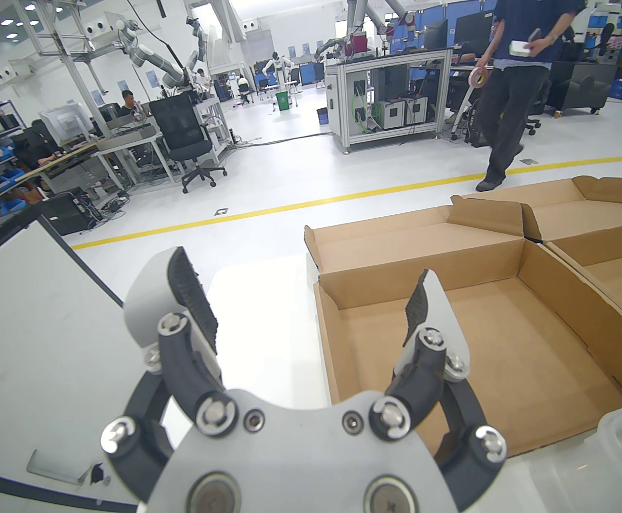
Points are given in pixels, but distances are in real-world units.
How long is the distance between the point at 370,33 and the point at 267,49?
11.476ft

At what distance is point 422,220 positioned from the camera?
1.776 feet

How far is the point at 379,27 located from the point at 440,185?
2.407 m

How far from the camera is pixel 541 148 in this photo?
221.7cm

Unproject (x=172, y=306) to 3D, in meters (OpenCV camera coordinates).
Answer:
(-0.049, 0.018, 0.087)

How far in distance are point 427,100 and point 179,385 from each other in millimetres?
3714

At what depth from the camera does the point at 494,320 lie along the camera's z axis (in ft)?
0.991

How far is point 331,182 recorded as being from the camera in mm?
2374

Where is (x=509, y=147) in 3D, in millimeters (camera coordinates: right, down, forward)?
(1434, -778, 1516)

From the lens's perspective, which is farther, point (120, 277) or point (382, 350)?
point (120, 277)

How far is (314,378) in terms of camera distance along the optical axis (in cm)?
30.5

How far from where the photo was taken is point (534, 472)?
0.181 meters

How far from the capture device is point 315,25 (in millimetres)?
4597

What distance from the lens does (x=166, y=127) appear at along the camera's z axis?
268.1cm

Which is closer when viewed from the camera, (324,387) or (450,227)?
(324,387)

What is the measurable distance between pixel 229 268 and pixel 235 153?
12.373 ft

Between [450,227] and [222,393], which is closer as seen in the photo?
[222,393]

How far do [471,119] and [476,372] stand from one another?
324.0cm

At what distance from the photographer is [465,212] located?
46.0cm

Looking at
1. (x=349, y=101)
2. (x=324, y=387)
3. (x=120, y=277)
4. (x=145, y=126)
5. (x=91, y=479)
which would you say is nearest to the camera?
(x=324, y=387)

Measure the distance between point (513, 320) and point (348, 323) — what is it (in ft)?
0.725

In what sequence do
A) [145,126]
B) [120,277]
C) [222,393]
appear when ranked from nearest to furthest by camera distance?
[222,393] → [120,277] → [145,126]

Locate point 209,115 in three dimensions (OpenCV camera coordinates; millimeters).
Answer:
(-1320, -2037, 3212)
